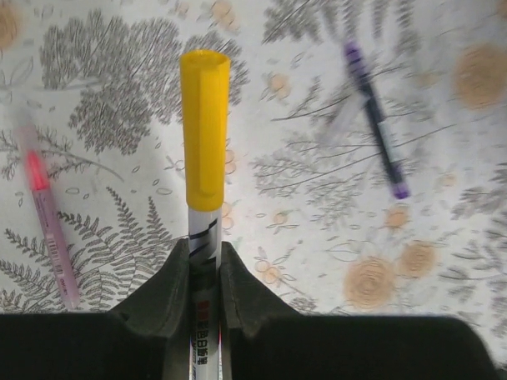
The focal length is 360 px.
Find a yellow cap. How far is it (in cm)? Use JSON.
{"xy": [205, 64], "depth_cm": 7.7}
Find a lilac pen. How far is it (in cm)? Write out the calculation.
Location: (353, 53)
Opposite edges: (348, 42), (404, 197)
Size in pixels = √((404 − 348)² + (197 − 42)²) = 165 px
True size ≈ 11.6 cm
Depth = focal length × true size ÷ size in pixels = 360 × 11.6 ÷ 165 = 25.3 cm
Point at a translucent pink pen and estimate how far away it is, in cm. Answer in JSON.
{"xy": [33, 162], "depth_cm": 22.1}
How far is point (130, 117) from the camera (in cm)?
23.4
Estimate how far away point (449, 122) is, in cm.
26.2
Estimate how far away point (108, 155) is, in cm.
23.5
